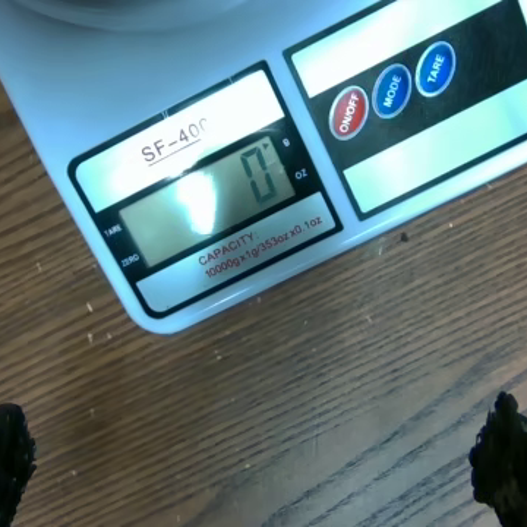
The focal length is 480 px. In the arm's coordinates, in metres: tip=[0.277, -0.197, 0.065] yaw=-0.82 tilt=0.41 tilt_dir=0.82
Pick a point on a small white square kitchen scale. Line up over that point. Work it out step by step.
Small white square kitchen scale: pixel (253, 132)
Spot straight below the gripper: (266, 349)
Gap right in the image: about -0.005 m
Gap up in the image: about 0.071 m
Image right, in the arm's axes = (cos(yaw), sin(yaw)) = (cos(-0.82), sin(-0.82)) = (0.682, -0.731)
Image up, in the arm's axes = (-sin(yaw), cos(yaw)) = (0.731, 0.682)
Move = gap right * image right + gap up * image up = -0.005 * (0.682, -0.731) + 0.071 * (0.731, 0.682) = (0.048, 0.052) m
Target = tip + move = (0.277, -0.197) + (0.048, 0.052) = (0.325, -0.145) m
Length of the move = sqrt(0.048^2 + 0.052^2) = 0.071 m
Already lined up (within 0.02 m)? 0.071 >= 0.02, so no
